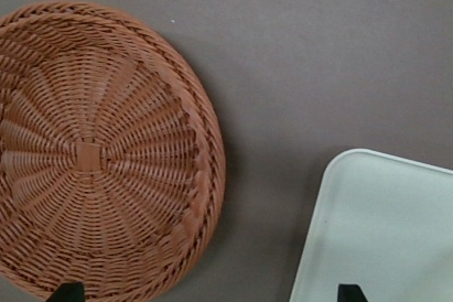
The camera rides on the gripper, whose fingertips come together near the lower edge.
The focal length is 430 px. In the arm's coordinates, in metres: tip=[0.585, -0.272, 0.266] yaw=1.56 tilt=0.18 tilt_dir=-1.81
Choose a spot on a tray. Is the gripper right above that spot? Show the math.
Tray: pixel (399, 226)
Where the gripper would land: (278, 172)
Offset right in the image: about 0.115 m
Offset up in the image: about -0.050 m
Image right, in the arm's axes = (cos(yaw), sin(yaw)) = (cos(1.56), sin(1.56)) = (0.011, 1.000)
Image up, in the arm's axes = (-sin(yaw), cos(yaw)) = (-1.000, 0.011)
Move = offset right * image right + offset up * image up = 0.115 * (0.011, 1.000) + (-0.050) * (-1.000, 0.011) = (0.051, 0.114) m
New position = tip + move = (0.585, -0.272) + (0.051, 0.114) = (0.636, -0.158) m
Distance to move = sqrt(0.051^2 + 0.114^2) = 0.125 m
Lined up (within 0.02 m)? 0.125 >= 0.02, so no
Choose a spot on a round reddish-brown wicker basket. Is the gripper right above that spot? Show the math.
Round reddish-brown wicker basket: pixel (83, 151)
Where the gripper would land: (278, 172)
Offset right in the image: about -0.198 m
Offset up in the image: about 0.020 m
Image right, in the arm's axes = (cos(yaw), sin(yaw)) = (cos(1.56), sin(1.56)) = (0.011, 1.000)
Image up, in the arm's axes = (-sin(yaw), cos(yaw)) = (-1.000, 0.011)
Move = offset right * image right + offset up * image up = -0.198 * (0.011, 1.000) + 0.020 * (-1.000, 0.011) = (-0.022, -0.198) m
New position = tip + move = (0.585, -0.272) + (-0.022, -0.198) = (0.563, -0.470) m
Distance to move = sqrt((-0.022)^2 + (-0.198)^2) = 0.199 m
Lined up (within 0.02 m)? 0.199 >= 0.02, so no
